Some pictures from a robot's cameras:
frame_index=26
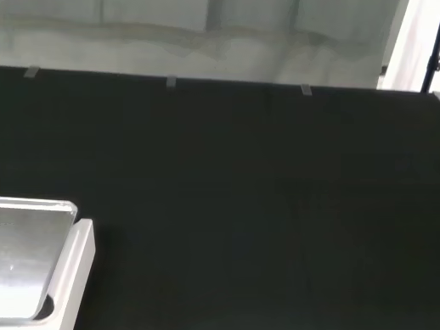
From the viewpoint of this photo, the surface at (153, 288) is 0.58 meters away.
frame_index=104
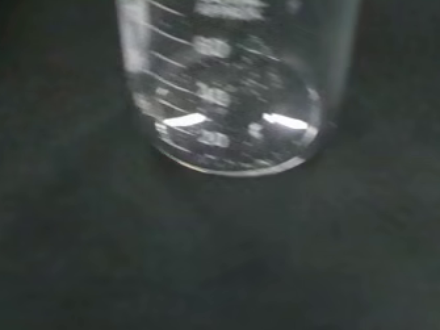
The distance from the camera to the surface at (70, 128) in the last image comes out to 0.20 meters.
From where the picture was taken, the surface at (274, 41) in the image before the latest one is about 1.09 meters away.
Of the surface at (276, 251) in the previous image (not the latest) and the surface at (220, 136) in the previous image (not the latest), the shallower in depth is the surface at (276, 251) in the previous image (not the latest).
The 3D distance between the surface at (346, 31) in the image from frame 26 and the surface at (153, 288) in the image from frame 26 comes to 0.74 meters.
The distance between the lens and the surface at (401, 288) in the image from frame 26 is 0.61 meters.
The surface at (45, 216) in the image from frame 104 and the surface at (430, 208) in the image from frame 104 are 0.08 meters apart.
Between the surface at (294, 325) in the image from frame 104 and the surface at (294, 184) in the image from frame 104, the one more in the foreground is the surface at (294, 325) in the image from frame 104.
